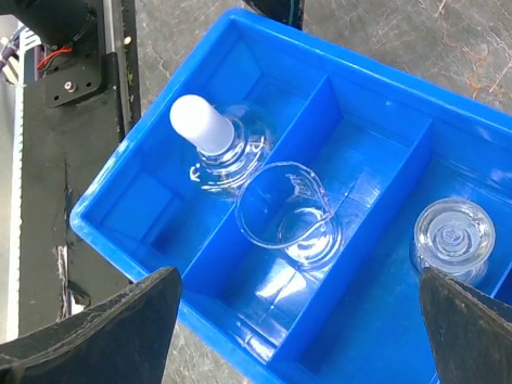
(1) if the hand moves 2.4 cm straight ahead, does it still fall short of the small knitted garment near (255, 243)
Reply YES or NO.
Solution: no small knitted garment visible
